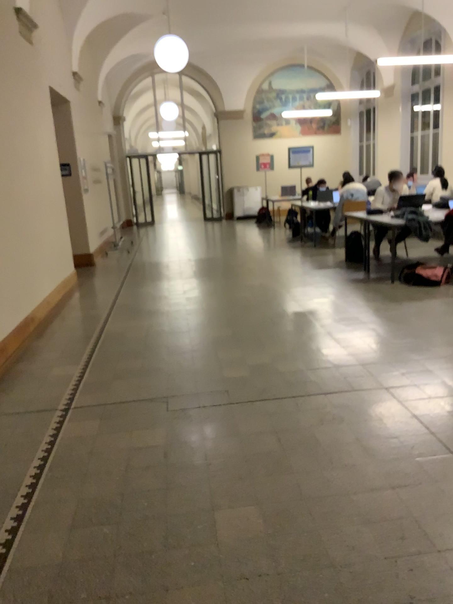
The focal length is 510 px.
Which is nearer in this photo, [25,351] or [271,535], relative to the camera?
[271,535]

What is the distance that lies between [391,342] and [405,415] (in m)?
1.17

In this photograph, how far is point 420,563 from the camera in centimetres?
178

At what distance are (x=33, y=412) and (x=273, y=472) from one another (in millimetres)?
1649

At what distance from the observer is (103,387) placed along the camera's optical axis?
348cm

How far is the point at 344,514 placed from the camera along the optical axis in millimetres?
2053

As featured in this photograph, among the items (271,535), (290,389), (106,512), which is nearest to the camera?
(271,535)

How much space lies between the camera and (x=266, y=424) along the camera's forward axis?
282cm

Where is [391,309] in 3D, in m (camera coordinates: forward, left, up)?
(4.68, -1.54, -0.13)

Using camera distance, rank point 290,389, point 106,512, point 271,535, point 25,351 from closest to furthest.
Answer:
point 271,535 → point 106,512 → point 290,389 → point 25,351

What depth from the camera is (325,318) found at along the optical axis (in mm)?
4570

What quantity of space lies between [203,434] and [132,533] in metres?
0.80

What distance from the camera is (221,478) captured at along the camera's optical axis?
236cm

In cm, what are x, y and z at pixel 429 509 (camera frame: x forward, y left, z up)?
(204, -82, -87)

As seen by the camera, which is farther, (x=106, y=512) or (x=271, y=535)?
(x=106, y=512)

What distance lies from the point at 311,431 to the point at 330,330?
1669mm

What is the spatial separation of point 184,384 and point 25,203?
2.65 metres

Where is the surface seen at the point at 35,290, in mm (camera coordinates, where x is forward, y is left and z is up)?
(4883, 1836, 50)

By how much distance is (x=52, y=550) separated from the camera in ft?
6.52

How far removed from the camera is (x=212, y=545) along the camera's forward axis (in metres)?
1.95

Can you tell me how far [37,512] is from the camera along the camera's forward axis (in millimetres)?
2232

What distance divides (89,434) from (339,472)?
4.60ft
